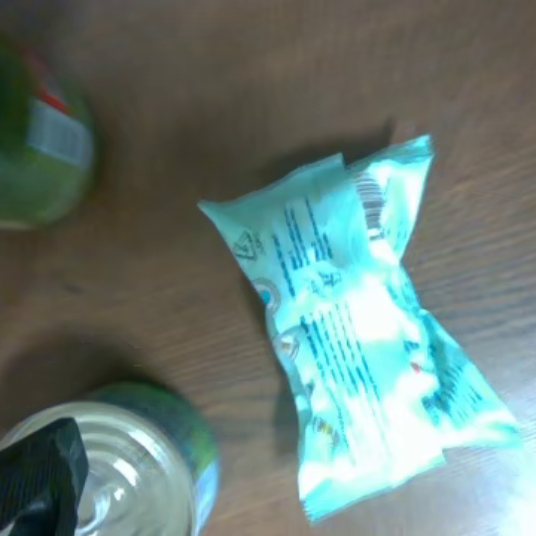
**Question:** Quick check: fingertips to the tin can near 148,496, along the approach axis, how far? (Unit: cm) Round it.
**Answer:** Roughly 5 cm

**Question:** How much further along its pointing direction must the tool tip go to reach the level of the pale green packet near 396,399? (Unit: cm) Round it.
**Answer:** Roughly 6 cm

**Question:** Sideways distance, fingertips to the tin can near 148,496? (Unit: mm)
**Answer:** 63 mm to the left

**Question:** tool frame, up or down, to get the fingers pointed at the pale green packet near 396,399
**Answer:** Down

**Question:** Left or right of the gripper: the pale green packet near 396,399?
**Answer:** Right

